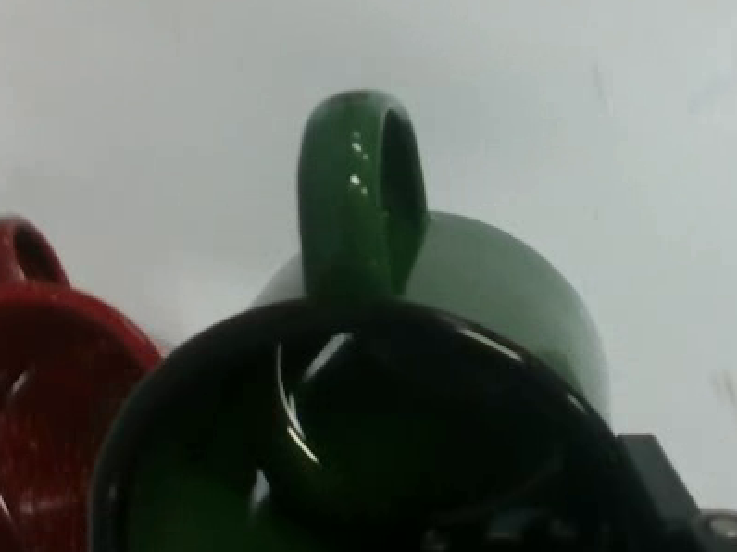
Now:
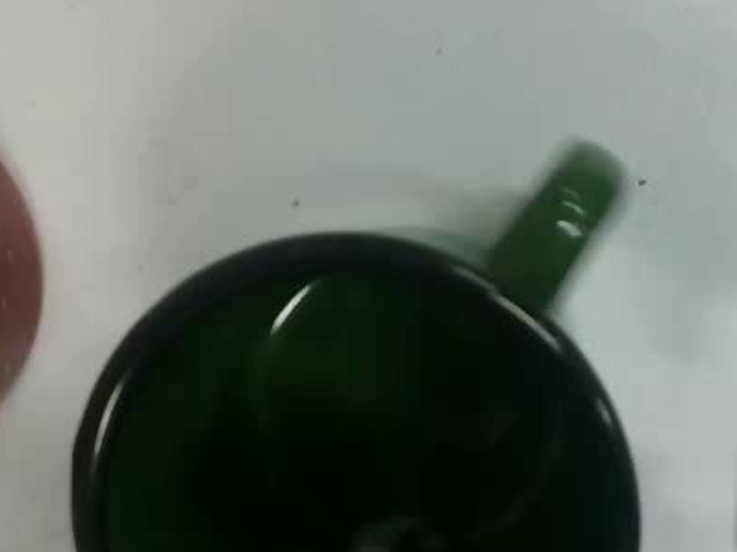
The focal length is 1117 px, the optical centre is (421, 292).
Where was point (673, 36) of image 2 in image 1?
[617, 279]
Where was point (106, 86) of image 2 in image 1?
hidden
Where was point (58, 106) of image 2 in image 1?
hidden
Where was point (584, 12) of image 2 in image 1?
[564, 267]
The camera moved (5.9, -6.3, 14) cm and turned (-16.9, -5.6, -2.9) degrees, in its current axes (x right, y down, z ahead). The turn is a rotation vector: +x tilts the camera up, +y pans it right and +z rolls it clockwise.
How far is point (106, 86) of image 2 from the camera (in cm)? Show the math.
Match in image 1: hidden, so can't triangulate
Estimated depth ≈ 25.8 cm
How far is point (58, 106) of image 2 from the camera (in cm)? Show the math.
Match in image 1: hidden, so can't triangulate
Estimated depth ≈ 26.0 cm
